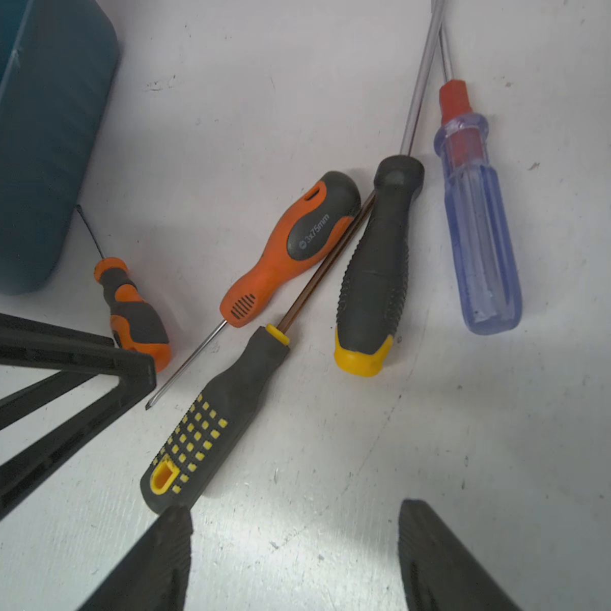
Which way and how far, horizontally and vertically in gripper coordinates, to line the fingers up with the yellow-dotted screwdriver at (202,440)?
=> It's 3.4 cm left and 2.3 cm down.
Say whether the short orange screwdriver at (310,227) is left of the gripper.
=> No
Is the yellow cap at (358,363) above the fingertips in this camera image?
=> Yes.
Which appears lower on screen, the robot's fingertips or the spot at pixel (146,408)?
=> In the shot, the robot's fingertips appear lower than the spot at pixel (146,408).
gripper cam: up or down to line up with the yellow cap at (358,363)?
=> Move up in the image.
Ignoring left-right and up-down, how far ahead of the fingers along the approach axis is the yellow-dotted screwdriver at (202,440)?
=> Roughly 4.8 cm.
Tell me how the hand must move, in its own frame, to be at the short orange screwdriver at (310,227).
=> Shift 1.3 cm right, 5.4 cm up and 8.9 cm forward.
